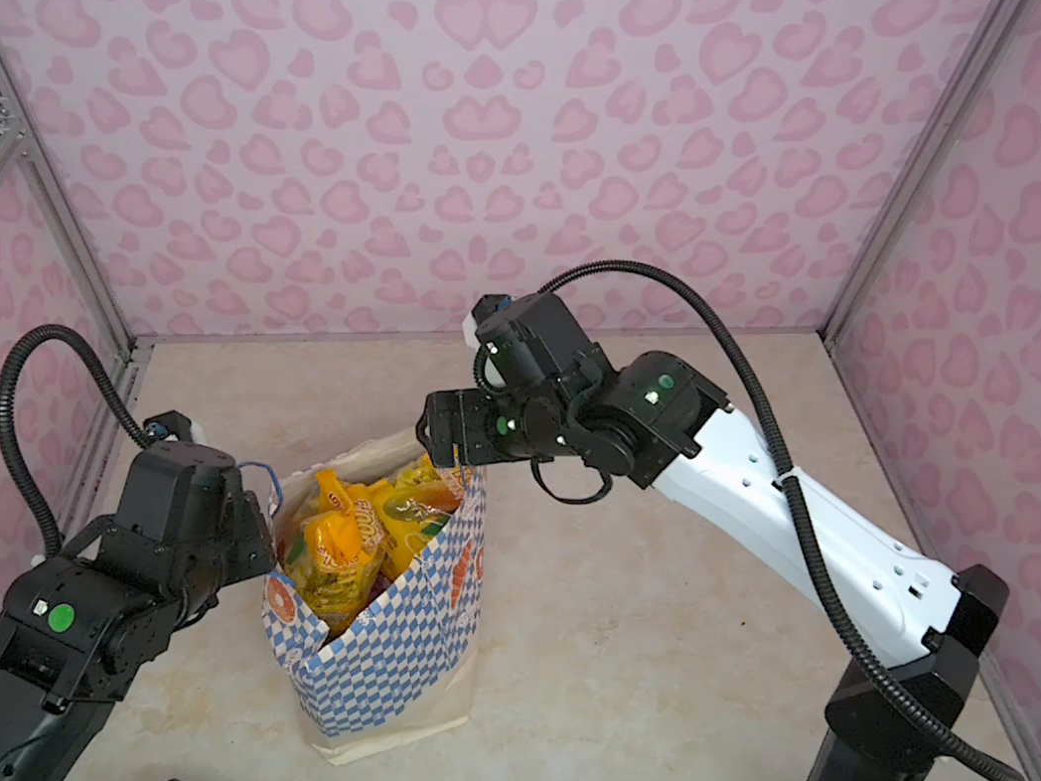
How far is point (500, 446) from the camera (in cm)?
62.9
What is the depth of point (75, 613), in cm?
41.9
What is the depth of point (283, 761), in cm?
82.0
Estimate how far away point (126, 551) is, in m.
0.473
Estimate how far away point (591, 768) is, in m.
0.816
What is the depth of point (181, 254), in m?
1.129
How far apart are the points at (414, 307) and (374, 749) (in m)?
0.670
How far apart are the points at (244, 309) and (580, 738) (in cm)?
80.9
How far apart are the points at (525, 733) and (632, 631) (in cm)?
18.8
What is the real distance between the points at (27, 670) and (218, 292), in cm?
85.2
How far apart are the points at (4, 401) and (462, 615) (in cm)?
50.8
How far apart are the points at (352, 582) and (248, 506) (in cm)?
16.4
